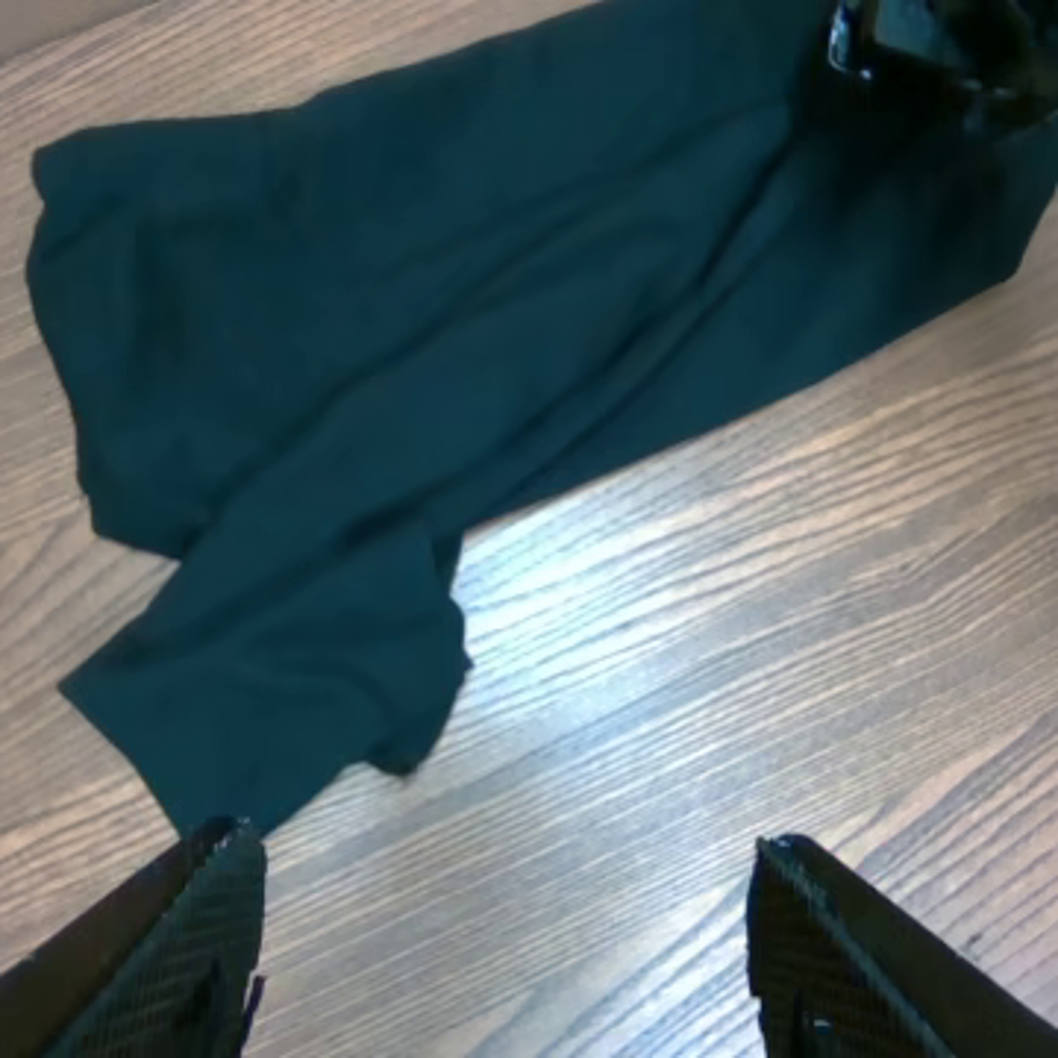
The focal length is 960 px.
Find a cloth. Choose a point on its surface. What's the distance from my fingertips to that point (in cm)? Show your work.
Where the fingertips would meet: pixel (505, 868), depth ≈ 9.5 cm
Cloth: pixel (415, 292), depth ≈ 47.8 cm
Forward = object depth - fingertip depth = 47.8 - 9.5 = 38.3 cm
Right of the fingertips ≈ -4.9 cm
Down from the fingertips ≈ -15.3 cm
Straight-line distance = sqrt(forward^2 + right^2 + down^2) = sqrt(38.3^2 + (-4.9)^2 + (-15.3)^2) = 41.5 cm
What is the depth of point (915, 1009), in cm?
6.0
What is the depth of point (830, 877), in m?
0.079
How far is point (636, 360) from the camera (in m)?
0.470
